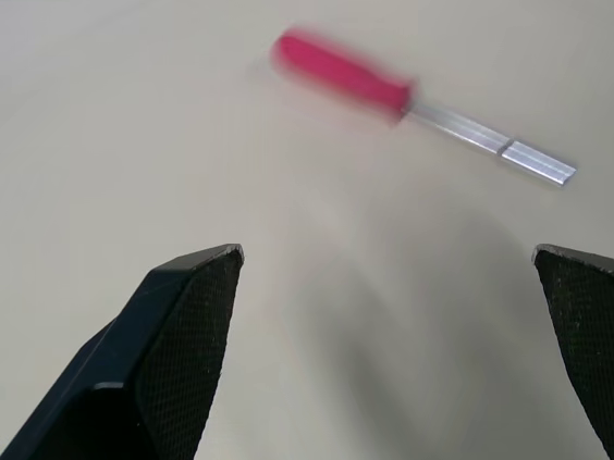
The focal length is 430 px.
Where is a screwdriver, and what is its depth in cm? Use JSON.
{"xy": [306, 52], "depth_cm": 23.2}
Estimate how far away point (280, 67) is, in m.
0.25
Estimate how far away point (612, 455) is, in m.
0.07
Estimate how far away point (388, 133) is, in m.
0.22
